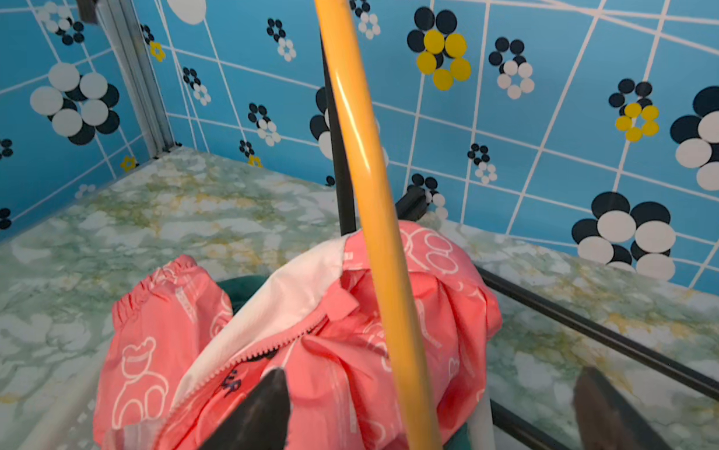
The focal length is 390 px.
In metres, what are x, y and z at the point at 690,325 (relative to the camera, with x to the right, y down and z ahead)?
(0.470, 0.135, 0.511)

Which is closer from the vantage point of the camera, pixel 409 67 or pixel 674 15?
pixel 674 15

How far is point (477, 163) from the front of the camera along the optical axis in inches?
24.47

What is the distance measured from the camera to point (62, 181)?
0.827 metres

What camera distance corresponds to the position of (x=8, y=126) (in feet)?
2.397

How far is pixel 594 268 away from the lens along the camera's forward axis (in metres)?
0.601

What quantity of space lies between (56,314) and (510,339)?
59.4 cm

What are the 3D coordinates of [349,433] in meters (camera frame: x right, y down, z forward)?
(-0.003, 0.106, 0.237)

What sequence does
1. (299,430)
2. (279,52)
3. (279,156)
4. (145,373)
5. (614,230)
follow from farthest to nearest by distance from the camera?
1. (279,156)
2. (279,52)
3. (614,230)
4. (145,373)
5. (299,430)

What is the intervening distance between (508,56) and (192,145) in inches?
27.93

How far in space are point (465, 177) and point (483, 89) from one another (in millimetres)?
149

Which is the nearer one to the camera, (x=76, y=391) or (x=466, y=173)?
(x=76, y=391)

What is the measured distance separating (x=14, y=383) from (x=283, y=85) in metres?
0.501

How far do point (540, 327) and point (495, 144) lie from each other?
0.850 feet

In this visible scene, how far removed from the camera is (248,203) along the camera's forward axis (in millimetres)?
765

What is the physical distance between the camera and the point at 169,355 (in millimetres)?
334

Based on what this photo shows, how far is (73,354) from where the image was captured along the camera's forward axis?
0.549 metres

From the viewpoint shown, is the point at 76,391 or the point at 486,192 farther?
the point at 486,192

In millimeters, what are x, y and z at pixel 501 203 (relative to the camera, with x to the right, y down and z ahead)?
(245, -35, 641)

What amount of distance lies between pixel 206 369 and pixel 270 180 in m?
0.560

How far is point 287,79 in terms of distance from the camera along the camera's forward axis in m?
0.705

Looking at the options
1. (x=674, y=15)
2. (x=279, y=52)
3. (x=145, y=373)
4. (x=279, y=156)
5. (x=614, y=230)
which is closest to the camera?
(x=145, y=373)

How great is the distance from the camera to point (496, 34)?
1.639 ft
